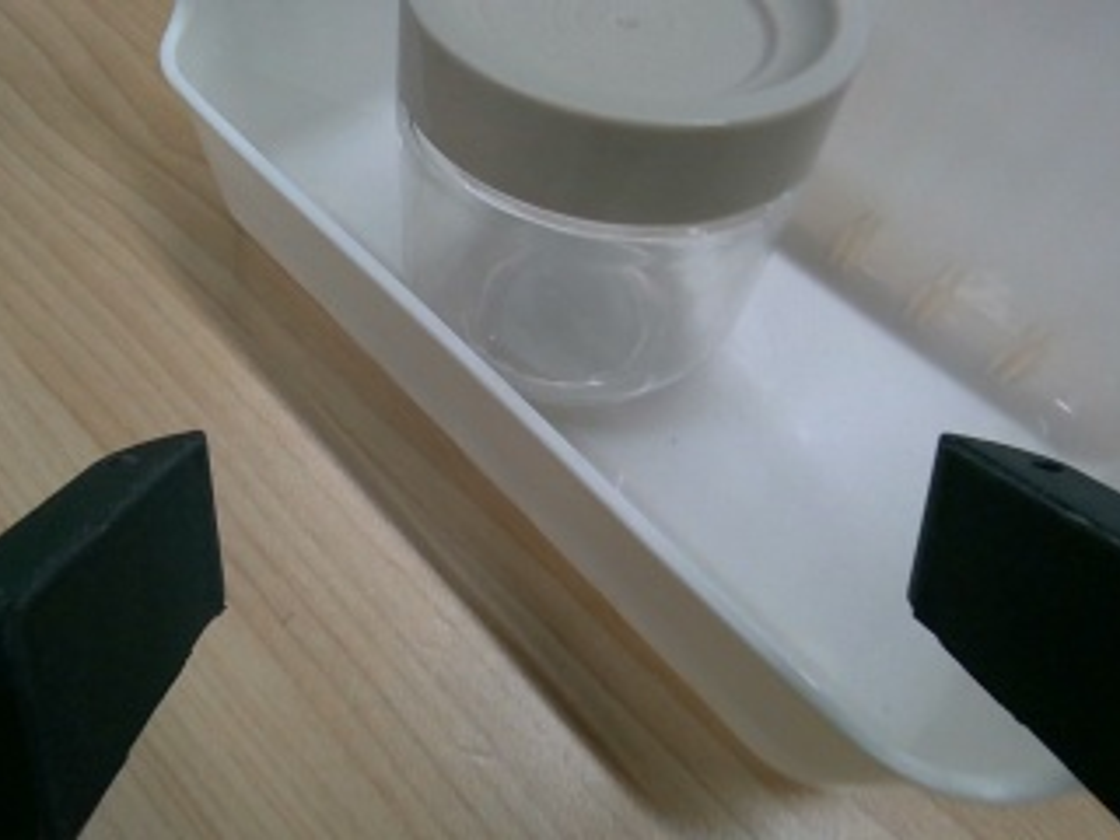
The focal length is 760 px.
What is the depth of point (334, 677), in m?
0.150
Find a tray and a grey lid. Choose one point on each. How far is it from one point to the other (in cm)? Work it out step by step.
Tray: at (726, 498), depth ≈ 17.6 cm
Grey lid: at (635, 113), depth ≈ 10.7 cm
Gap in the image plane ≈ 7.0 cm
Depth gap = 17.6 − 10.7 = 6.9 cm
Distance = √(gap in the image plane² + depth gap²) = √(7.0² + 6.9²) = 9.8 cm
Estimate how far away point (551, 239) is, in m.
0.128
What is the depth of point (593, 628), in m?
0.159
